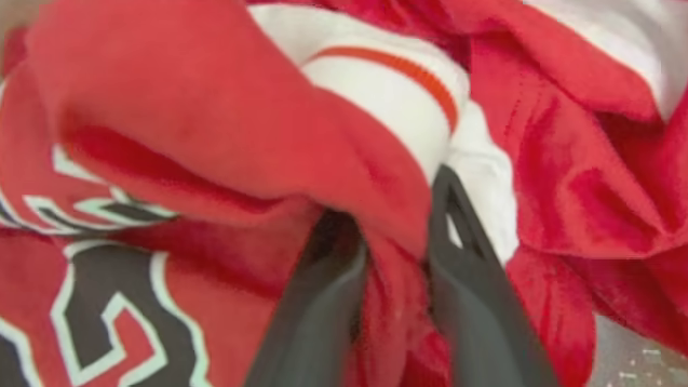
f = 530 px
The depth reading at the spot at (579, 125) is 12.2 centimetres.
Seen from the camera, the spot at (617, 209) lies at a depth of 12.8 centimetres.
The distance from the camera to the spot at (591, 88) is 12.1 centimetres.
